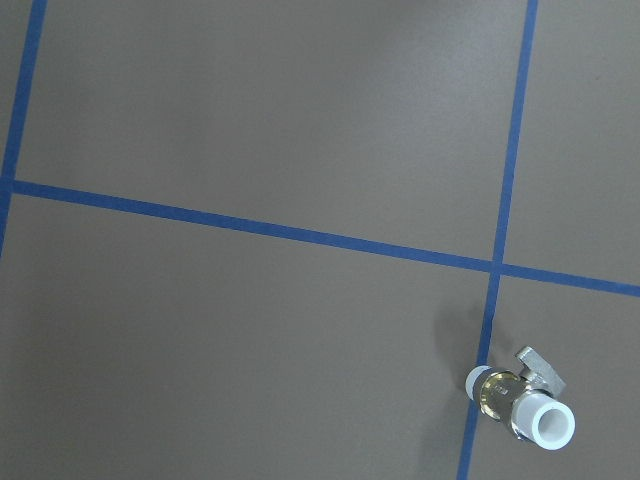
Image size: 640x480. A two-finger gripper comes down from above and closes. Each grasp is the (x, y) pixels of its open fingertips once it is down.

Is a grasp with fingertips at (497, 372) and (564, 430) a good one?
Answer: Yes

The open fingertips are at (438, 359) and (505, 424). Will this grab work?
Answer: No

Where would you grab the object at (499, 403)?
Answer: [[500, 455], [557, 370]]

